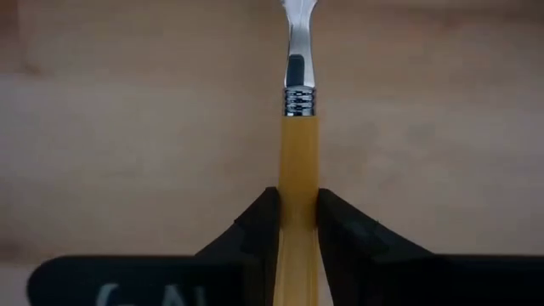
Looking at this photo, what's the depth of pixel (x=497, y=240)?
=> 13.5 cm
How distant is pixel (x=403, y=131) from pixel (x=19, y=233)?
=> 18.3 cm
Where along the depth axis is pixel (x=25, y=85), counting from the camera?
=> 11.4 cm
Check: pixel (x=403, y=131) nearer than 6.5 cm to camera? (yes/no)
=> no
